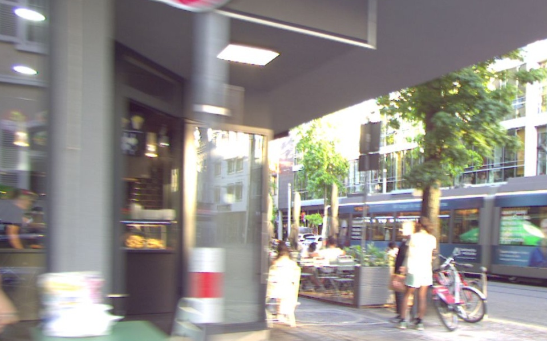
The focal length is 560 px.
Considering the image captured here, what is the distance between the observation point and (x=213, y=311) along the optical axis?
21.5 ft

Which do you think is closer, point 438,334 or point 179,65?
point 179,65

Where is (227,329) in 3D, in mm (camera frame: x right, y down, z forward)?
(-524, 1749, 6363)

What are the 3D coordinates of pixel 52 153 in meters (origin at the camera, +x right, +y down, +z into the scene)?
(-1.44, -0.09, 3.92)

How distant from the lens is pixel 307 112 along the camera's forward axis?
35.0ft

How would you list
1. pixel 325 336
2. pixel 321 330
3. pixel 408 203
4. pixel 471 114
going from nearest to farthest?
pixel 325 336 → pixel 321 330 → pixel 471 114 → pixel 408 203

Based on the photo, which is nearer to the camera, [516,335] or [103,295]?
[103,295]

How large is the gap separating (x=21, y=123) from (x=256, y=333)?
1050 cm

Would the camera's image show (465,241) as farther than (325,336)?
Yes

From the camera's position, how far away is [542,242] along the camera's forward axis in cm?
1681

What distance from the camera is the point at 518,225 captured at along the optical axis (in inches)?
699

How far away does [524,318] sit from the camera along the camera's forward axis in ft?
32.6

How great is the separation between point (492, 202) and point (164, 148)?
1270cm

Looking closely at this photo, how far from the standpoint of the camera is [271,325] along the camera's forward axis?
7895mm

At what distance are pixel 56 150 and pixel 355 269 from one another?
801cm

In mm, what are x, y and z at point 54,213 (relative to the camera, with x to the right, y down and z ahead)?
(-1445, 287, 3905)

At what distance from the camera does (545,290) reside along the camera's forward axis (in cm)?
1463

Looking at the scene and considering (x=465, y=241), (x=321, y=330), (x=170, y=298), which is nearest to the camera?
(x=170, y=298)

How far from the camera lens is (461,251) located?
19951mm

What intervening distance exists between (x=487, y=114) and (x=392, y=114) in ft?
5.65

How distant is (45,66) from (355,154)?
8.02 m

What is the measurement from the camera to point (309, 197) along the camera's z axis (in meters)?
53.5

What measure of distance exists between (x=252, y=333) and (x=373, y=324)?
2654mm
